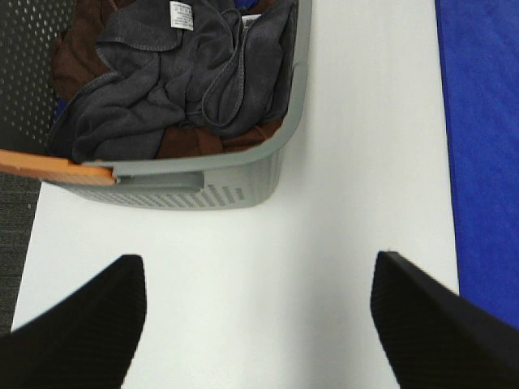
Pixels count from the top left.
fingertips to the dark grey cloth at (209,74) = left: 4.7 centimetres / up: 2.2 centimetres / forward: 34.3 centimetres
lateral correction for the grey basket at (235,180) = left
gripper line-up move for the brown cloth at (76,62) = left: 18.4 centimetres / up: 3.4 centimetres
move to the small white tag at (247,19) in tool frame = left: 0.6 centimetres / up: 7.7 centimetres / forward: 36.3 centimetres
